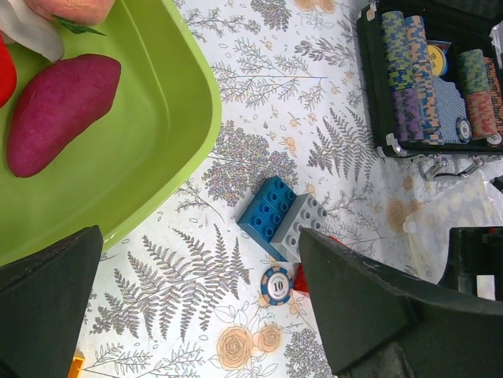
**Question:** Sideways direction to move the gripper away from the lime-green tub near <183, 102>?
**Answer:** right

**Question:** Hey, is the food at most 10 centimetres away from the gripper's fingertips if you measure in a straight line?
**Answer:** No

